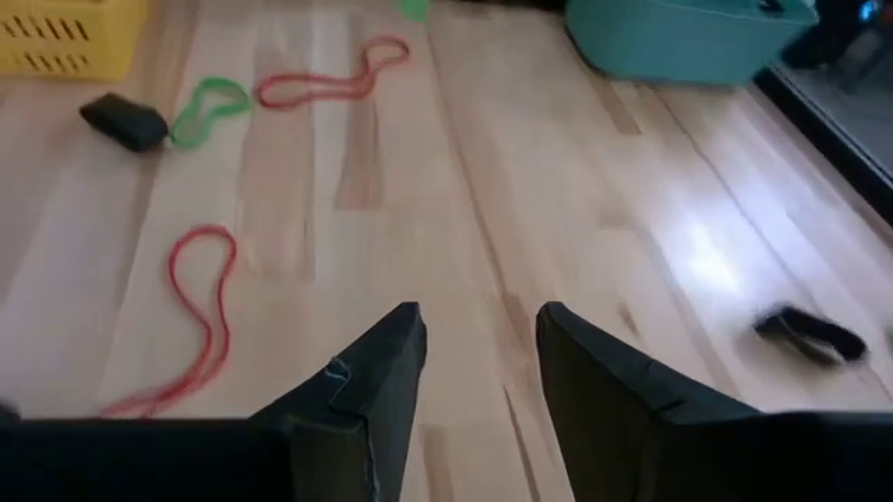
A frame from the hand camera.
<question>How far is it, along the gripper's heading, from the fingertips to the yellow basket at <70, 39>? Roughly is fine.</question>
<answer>Measured along the approach axis, the fingertips are short of the yellow basket at <70, 39> by 19 cm.</answer>
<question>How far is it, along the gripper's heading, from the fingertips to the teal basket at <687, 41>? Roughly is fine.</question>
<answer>Measured along the approach axis, the fingertips are short of the teal basket at <687, 41> by 33 cm.</answer>
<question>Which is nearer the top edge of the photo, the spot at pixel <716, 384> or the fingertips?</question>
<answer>The fingertips are nearer the top of the photo than the spot at pixel <716, 384>.</answer>
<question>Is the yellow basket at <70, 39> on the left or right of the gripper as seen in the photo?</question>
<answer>In the photo, the yellow basket at <70, 39> is found to the left of the gripper.</answer>
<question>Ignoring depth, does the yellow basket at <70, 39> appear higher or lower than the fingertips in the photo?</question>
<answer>In the photo, the yellow basket at <70, 39> appears higher than the fingertips.</answer>
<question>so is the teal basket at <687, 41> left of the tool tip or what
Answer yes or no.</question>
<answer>No</answer>
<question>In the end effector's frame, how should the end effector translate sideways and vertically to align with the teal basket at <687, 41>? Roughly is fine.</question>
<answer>To center the teal basket at <687, 41> on the tool axis, the gripper moves 20 cm right and 9 cm up.</answer>
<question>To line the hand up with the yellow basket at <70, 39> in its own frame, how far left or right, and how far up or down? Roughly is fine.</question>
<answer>Aligning the claw with the yellow basket at <70, 39> in the gripper's own frame takes 23 cm left and 8 cm up.</answer>
